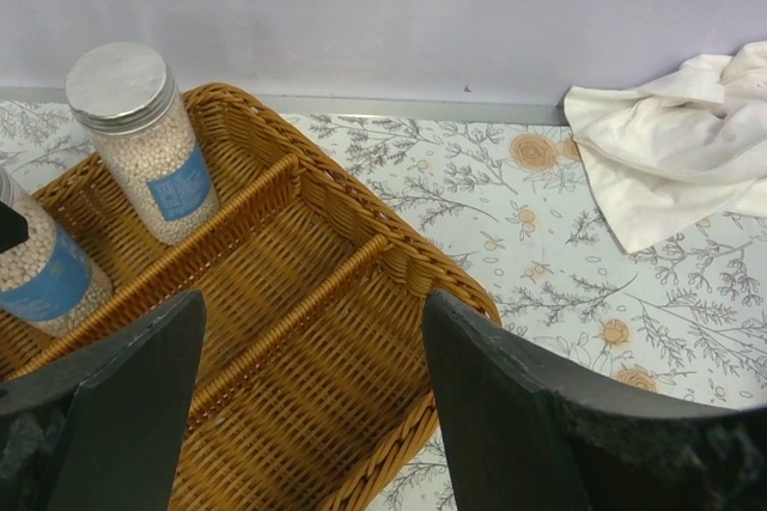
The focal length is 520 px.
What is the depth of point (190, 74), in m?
0.48
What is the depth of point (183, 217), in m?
0.36
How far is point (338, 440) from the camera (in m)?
0.34
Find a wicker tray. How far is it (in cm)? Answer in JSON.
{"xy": [348, 357], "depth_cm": 36.1}
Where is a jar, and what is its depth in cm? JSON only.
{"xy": [123, 97], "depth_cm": 27.2}
